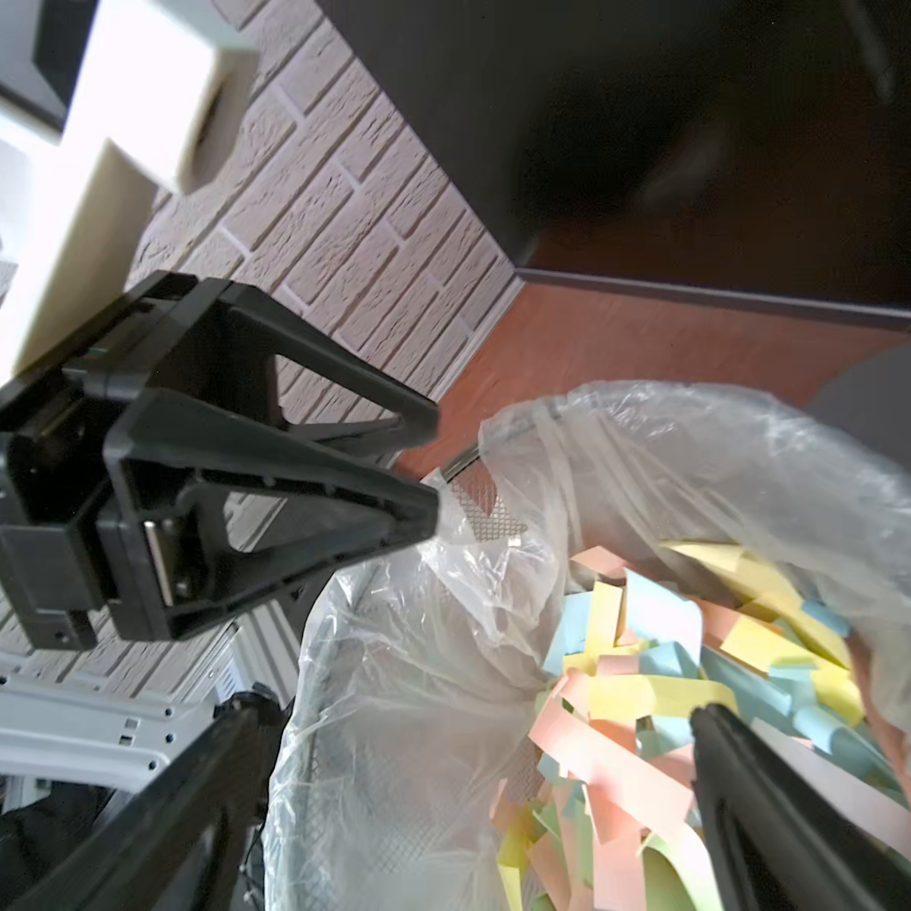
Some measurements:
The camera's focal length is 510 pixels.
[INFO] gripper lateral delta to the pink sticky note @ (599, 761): 2.0 inches to the right
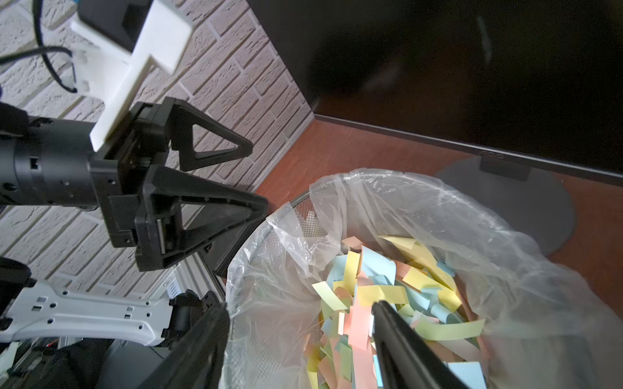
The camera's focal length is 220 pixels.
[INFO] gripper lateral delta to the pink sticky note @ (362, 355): 2.2 inches to the right
